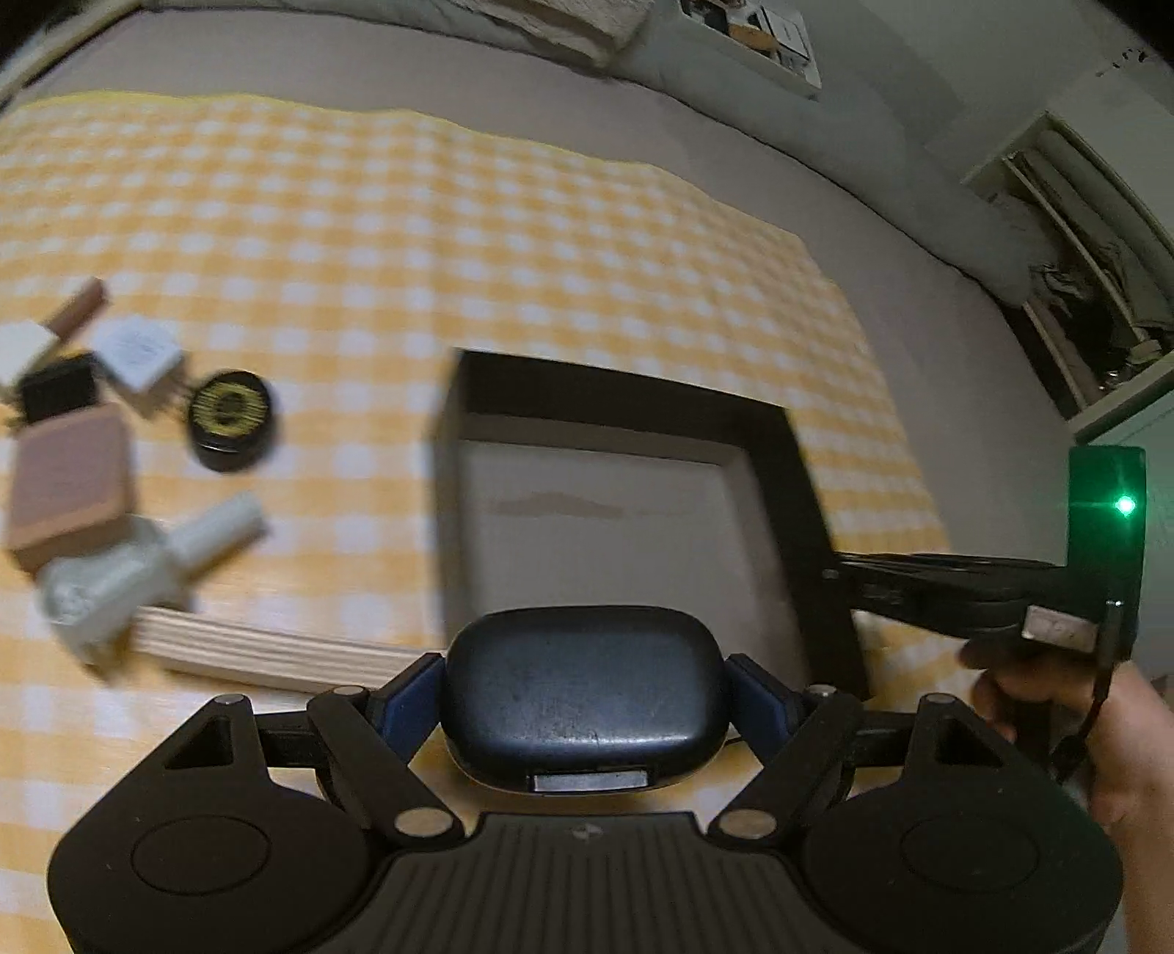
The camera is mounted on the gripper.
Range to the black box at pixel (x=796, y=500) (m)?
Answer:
0.287 m.
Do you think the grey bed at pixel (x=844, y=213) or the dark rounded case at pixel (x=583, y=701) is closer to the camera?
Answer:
The dark rounded case.
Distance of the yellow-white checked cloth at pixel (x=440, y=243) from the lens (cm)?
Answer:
33.7 cm.
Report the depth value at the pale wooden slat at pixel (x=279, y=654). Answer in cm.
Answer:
17.0 cm.
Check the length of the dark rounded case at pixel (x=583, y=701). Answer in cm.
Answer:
6.8 cm.
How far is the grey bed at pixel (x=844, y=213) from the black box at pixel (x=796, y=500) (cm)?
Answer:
82.0 cm.
